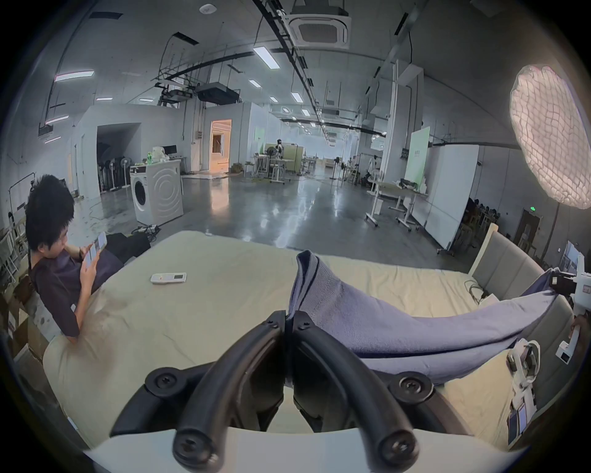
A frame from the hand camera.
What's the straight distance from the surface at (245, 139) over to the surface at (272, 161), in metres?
About 1.441 metres apart.
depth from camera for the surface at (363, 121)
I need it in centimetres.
That's 564.6 centimetres.
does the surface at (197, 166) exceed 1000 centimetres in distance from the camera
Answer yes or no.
No
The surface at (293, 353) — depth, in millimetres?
The surface at (293, 353) sits about 81 millimetres away.
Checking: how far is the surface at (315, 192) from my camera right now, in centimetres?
Around 463.5 centimetres.
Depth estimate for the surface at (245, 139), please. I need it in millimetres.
Maybe 5835 millimetres.
